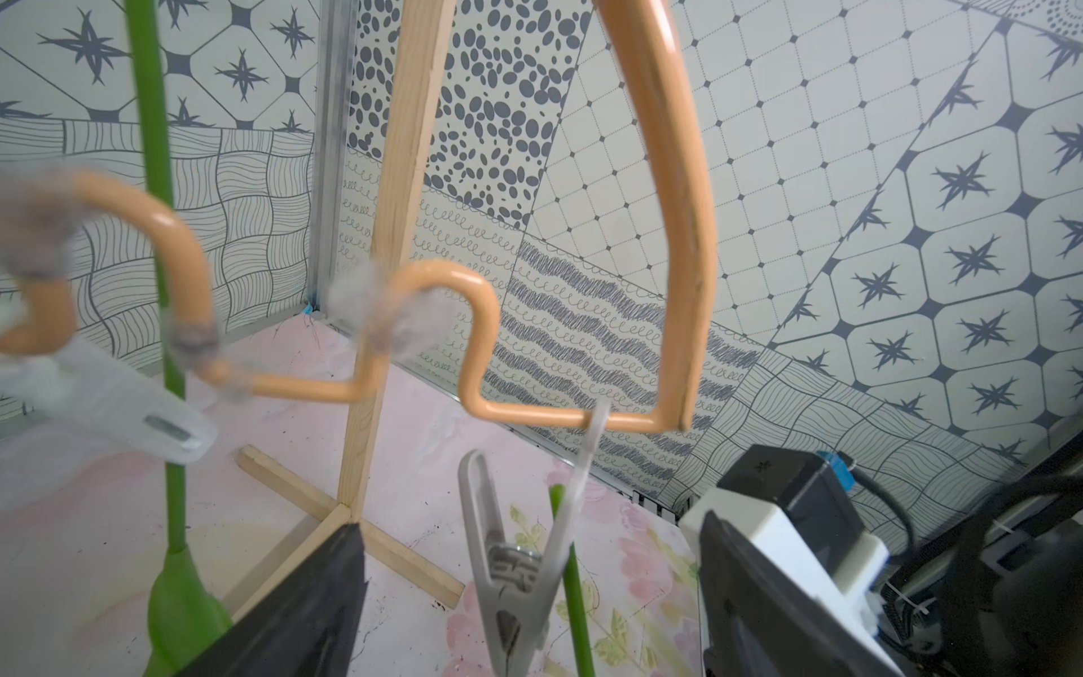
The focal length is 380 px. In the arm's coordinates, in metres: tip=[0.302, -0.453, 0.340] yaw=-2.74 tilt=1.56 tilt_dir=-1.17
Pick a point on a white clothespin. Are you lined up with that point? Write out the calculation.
White clothespin: pixel (520, 626)
Going straight down, the gripper lands at: (518, 584)
Gap right in the picture ≈ 0.003 m
Gap up in the picture ≈ -0.006 m
Picture right, in the arm's axes = (cos(yaw), sin(yaw)) = (cos(-2.74), sin(-2.74)) = (-0.920, -0.391)
Picture up, in the arm's axes = (-sin(yaw), cos(yaw)) = (0.391, -0.920)
Move = gap right × picture right + gap up × picture up = 0.003 × (-0.920, -0.391) + (-0.006) × (0.391, -0.920) = (-0.005, 0.004) m
Goal = tip + move = (0.302, -0.453) + (-0.005, 0.004) = (0.297, -0.449) m
Distance to move = √((-0.005)² + 0.004²) = 0.006 m
Lined up (within 0.02 m)? 0.006 < 0.02, so yes
